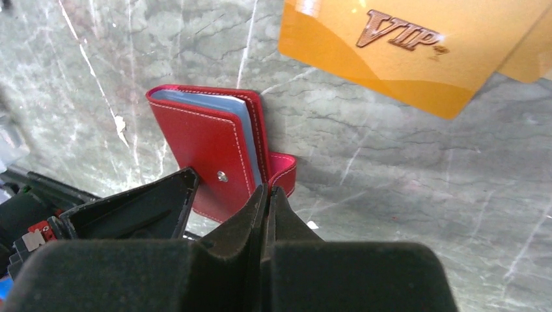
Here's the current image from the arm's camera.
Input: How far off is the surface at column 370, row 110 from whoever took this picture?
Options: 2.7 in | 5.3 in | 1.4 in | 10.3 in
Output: 5.3 in
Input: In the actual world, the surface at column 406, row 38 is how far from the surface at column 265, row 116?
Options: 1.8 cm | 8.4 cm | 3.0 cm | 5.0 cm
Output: 8.4 cm
